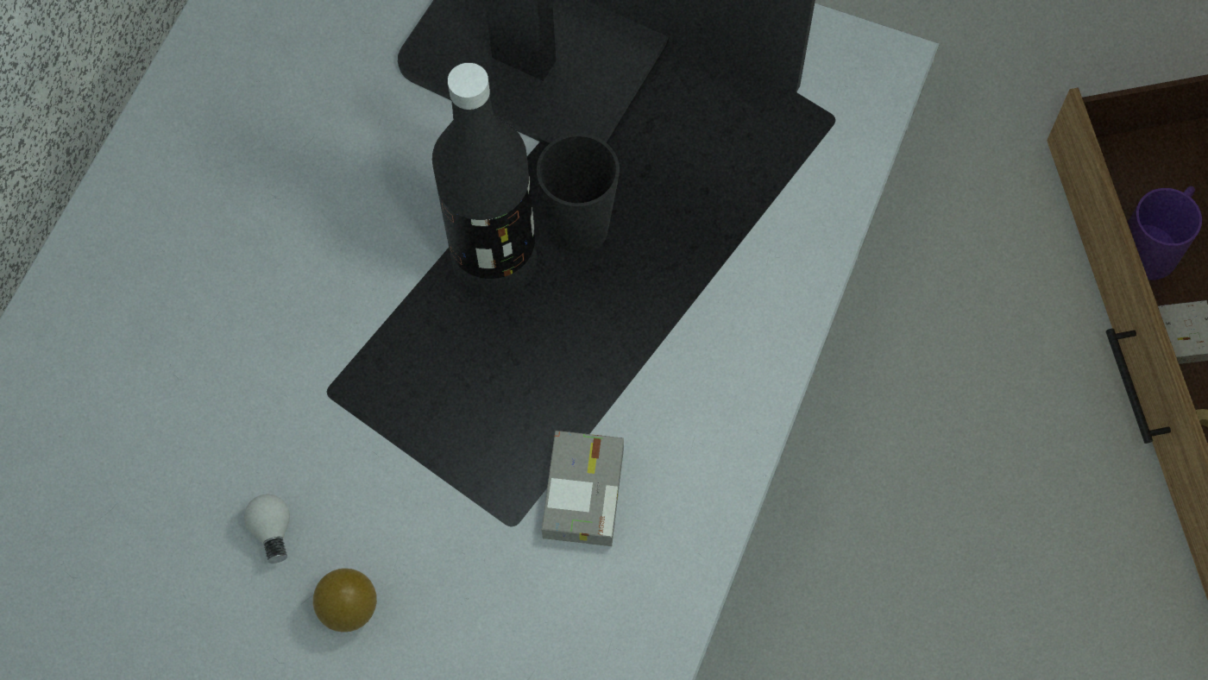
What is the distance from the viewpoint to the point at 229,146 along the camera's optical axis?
5.304 ft

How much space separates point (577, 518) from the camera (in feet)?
4.727

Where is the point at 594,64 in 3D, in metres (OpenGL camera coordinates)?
(-0.009, 0.259, -1.637)

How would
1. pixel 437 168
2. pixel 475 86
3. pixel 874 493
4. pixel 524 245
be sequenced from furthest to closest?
1. pixel 874 493
2. pixel 524 245
3. pixel 437 168
4. pixel 475 86

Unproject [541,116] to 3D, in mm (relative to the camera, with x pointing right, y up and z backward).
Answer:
(-58, 207, -1615)

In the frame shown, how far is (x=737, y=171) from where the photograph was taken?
160.1 cm

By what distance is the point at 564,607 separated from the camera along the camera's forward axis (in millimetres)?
1439

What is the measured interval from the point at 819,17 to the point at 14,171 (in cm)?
77.7

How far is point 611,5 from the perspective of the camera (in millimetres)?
1510

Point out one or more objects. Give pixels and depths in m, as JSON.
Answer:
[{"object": "box", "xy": [582, 488], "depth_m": 1.451}]

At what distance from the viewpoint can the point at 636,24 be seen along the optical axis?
1.654 m

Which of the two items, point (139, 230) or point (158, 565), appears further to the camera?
point (139, 230)

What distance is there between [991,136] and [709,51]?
100.4 centimetres

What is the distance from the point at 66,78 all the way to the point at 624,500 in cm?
69.1

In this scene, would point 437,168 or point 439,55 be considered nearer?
point 437,168

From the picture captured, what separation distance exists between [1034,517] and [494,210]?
104.7 centimetres

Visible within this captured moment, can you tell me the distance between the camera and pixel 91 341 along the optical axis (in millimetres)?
1539

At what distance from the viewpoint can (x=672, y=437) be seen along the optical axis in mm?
1498
